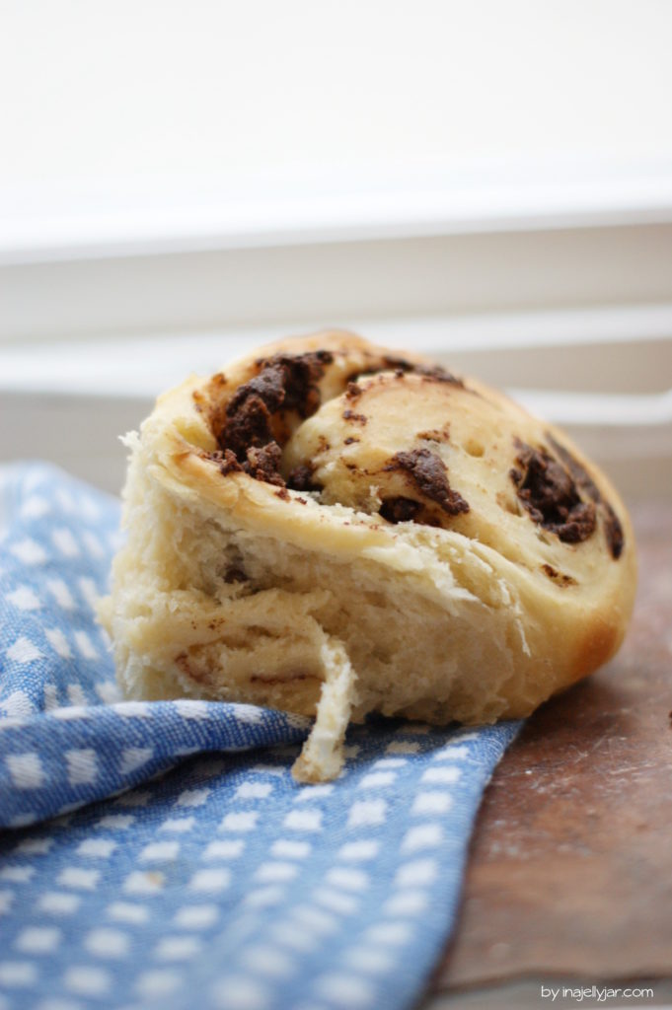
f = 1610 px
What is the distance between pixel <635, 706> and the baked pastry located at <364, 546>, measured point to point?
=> 61 mm
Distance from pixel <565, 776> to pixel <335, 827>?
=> 40 mm
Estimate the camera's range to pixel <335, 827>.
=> 235 mm
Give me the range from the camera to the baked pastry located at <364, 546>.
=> 250 mm
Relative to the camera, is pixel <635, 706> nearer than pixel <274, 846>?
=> No
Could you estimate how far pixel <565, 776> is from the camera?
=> 252 mm
